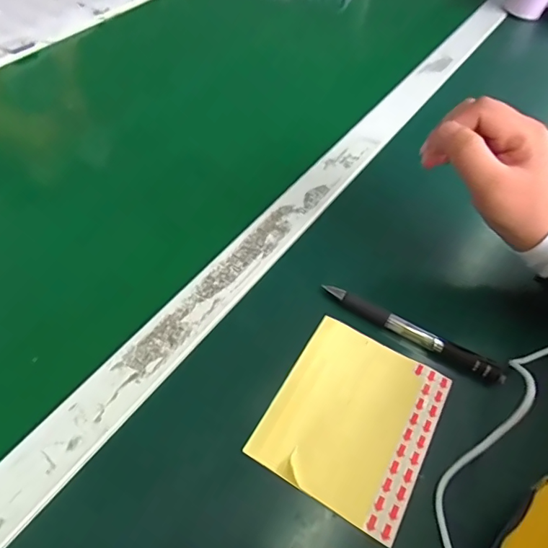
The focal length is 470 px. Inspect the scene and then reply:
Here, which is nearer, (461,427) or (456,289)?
(461,427)

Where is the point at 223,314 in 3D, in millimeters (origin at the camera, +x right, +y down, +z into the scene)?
(-39, 31, 364)

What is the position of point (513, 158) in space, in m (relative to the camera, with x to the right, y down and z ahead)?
(0.153, -0.074, 0.306)

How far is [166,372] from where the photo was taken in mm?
335

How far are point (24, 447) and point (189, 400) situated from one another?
32.3cm

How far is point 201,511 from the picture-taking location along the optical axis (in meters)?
0.570

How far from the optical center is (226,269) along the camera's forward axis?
0.391 m

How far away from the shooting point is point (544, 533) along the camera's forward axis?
0.245m

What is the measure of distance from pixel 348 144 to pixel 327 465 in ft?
1.065

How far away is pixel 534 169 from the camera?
0.304m

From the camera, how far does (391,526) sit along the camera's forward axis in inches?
11.29

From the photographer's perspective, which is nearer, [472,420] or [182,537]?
[472,420]

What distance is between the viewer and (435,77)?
2.001ft

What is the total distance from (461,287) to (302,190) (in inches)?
7.02

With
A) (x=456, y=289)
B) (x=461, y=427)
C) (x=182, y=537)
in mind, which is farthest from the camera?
(x=182, y=537)

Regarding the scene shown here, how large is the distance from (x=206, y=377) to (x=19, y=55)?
0.476 m

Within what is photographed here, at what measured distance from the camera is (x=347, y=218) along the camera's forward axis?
0.509 meters

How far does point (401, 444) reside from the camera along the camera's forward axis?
1.034 ft

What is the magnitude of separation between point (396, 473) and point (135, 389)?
17.8 cm

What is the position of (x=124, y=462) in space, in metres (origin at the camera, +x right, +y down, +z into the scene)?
(-0.178, 0.223, 0.563)

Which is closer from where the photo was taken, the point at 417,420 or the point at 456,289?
the point at 417,420

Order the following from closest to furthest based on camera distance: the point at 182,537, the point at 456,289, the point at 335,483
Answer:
the point at 335,483 → the point at 456,289 → the point at 182,537

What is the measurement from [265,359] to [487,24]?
602mm
